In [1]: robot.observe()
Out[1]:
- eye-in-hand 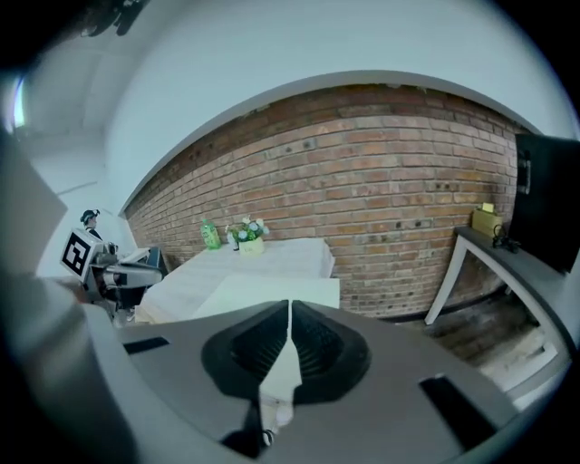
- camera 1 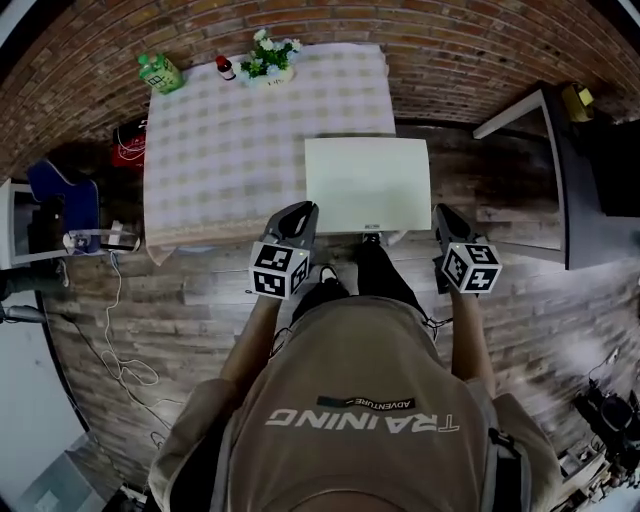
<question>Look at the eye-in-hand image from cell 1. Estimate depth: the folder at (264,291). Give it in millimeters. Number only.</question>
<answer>312</answer>
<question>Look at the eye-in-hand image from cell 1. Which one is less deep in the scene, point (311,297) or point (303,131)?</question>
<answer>point (311,297)</answer>
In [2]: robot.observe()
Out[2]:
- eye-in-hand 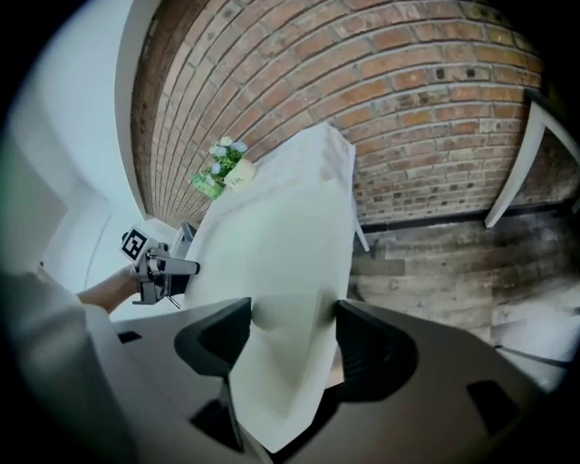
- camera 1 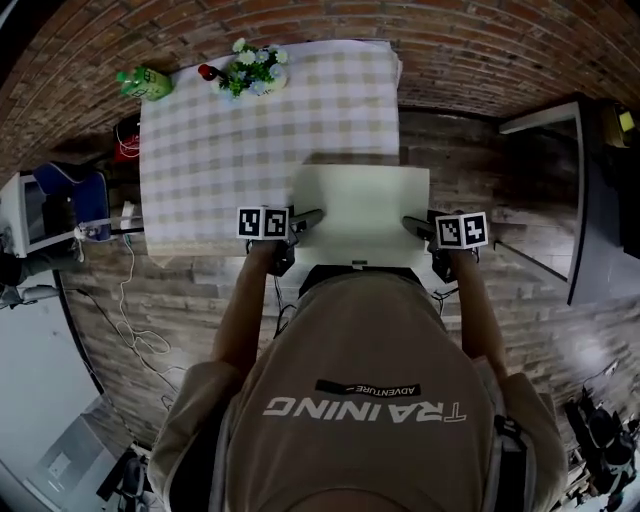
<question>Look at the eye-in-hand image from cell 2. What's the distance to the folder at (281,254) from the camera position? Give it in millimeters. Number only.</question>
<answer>107</answer>
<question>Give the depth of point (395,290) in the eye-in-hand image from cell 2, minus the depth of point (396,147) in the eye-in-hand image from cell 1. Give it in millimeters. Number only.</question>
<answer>193</answer>
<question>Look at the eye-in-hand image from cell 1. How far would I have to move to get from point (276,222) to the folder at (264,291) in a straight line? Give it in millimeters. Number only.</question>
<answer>452</answer>
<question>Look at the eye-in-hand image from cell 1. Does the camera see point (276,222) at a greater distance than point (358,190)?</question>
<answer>yep</answer>
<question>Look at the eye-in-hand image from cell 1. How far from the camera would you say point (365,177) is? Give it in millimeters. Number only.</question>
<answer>531</answer>
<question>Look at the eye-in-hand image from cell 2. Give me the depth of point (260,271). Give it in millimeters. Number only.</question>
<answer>110</answer>
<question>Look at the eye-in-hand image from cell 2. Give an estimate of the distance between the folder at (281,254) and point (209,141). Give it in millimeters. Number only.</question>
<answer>676</answer>
